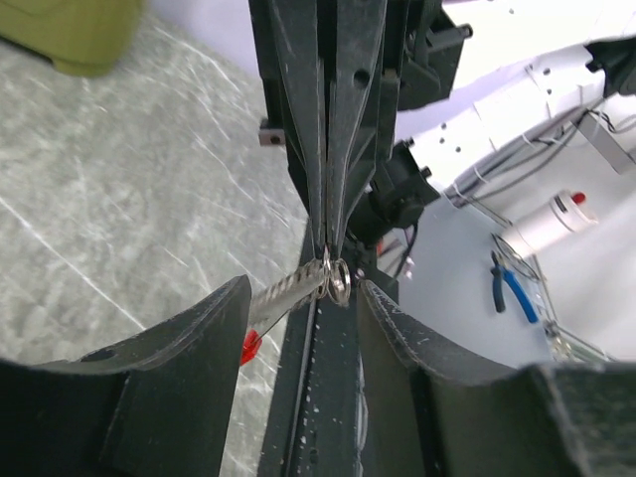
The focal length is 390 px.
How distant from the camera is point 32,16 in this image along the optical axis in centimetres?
38.0

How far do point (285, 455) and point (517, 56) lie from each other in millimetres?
399

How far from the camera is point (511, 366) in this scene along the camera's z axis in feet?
2.011

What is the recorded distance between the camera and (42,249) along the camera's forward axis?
1.068ft

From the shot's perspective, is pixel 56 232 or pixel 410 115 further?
pixel 410 115

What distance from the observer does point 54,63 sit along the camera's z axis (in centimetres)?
43.8

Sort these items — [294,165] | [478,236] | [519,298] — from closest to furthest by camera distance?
[294,165], [519,298], [478,236]

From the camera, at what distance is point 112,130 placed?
434 millimetres

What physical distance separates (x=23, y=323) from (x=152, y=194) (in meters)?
0.176

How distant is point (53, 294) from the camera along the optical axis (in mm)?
311

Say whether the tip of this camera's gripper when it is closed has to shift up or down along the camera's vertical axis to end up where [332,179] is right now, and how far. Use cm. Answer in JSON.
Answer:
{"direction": "up", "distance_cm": 4.5}

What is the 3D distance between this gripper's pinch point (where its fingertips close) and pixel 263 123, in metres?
0.121

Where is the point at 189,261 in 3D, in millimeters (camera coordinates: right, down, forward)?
(-130, 21, 398)

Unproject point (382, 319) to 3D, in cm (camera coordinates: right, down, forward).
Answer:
(1.7, 2.1, 10.2)

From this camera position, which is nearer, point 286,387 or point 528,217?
point 286,387

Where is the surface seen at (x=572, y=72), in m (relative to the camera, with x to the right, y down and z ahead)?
(0.256, -0.169, 0.384)

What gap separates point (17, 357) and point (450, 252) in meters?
0.628

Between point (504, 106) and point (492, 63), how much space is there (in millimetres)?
112

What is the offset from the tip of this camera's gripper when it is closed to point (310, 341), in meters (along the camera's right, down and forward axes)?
(-0.001, 0.093, 0.281)

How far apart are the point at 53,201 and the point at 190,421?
35.1 centimetres

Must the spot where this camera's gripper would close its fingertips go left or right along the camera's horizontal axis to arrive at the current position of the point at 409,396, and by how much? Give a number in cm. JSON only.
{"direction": "right", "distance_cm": 2.1}

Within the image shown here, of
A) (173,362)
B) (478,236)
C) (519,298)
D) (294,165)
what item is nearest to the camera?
(173,362)

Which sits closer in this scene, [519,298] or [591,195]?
[519,298]

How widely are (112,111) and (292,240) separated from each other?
0.261 metres

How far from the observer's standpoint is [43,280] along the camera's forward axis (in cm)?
31.3

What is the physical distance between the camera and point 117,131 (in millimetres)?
438

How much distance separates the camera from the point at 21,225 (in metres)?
0.327
